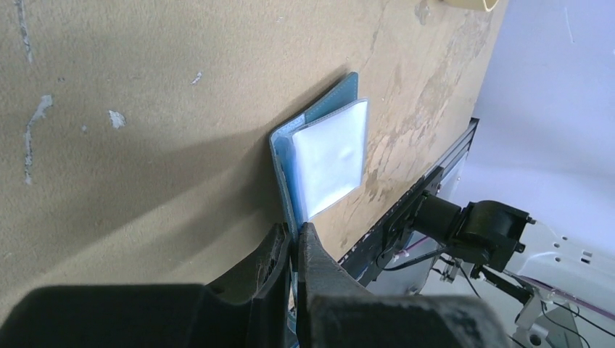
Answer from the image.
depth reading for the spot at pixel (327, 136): 0.21 metres.
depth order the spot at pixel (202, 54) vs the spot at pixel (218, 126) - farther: The spot at pixel (218, 126).
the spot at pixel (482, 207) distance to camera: 0.43 metres.
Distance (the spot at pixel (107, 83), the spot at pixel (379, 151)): 0.26 metres.
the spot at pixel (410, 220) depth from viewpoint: 0.47 metres.
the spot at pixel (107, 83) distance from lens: 0.11 metres.
